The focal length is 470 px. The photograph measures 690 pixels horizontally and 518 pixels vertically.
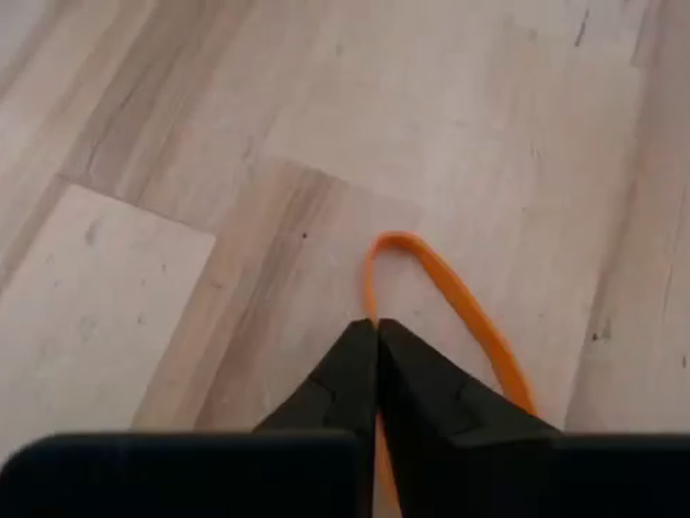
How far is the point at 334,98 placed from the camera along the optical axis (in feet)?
0.398

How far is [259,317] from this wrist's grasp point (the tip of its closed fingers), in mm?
28

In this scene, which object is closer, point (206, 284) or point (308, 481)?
point (308, 481)

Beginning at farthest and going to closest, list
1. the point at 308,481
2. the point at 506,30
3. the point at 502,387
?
1. the point at 506,30
2. the point at 502,387
3. the point at 308,481

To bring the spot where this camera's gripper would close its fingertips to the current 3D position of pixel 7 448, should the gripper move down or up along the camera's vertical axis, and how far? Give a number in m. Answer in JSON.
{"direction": "down", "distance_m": 0.020}

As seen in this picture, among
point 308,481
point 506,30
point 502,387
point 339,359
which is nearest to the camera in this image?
point 308,481

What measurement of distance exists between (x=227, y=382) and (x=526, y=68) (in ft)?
0.366

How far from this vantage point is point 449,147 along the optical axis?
119mm

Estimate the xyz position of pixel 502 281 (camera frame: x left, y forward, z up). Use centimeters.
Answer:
(-3.7, 11.1, -0.5)

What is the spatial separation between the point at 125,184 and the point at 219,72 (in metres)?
0.038

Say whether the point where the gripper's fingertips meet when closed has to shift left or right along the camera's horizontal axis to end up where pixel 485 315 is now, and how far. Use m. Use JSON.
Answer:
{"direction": "right", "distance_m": 0.025}

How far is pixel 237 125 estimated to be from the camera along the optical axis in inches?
4.65

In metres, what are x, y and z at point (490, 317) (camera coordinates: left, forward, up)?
(-0.034, 0.109, -0.014)

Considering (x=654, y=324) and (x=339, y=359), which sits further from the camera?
(x=654, y=324)

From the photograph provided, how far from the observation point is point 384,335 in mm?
95

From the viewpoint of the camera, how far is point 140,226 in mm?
110

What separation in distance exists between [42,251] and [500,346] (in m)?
0.109

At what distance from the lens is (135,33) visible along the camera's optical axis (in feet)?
0.405

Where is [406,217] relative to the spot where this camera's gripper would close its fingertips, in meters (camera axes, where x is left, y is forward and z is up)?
(-0.007, 0.005, 0.030)

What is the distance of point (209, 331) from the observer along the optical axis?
0.105 metres

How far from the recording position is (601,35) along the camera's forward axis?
131mm

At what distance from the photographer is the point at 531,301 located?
0.362ft

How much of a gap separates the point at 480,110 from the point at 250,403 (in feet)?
0.304

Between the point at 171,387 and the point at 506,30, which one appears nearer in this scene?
the point at 171,387

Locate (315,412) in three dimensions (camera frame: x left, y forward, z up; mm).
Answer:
(4, 64, -21)

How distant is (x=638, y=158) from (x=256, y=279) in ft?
0.335

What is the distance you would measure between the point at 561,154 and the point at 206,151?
0.296 feet
